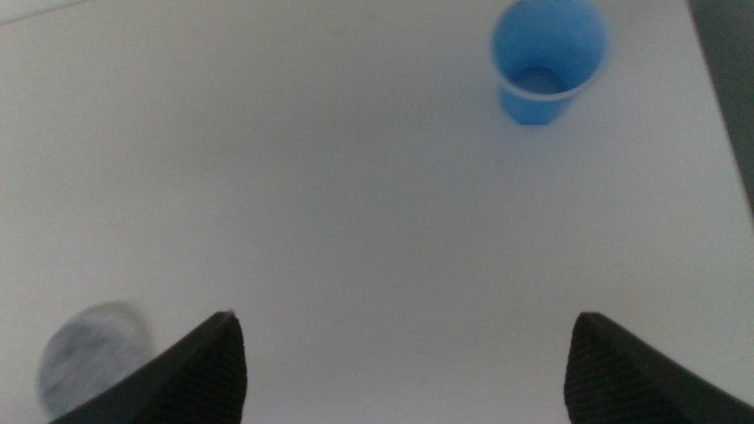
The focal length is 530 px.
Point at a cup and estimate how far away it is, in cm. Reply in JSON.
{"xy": [550, 37], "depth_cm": 34.7}
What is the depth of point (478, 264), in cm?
37.1
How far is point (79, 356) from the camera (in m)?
0.41
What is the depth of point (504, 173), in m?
0.38
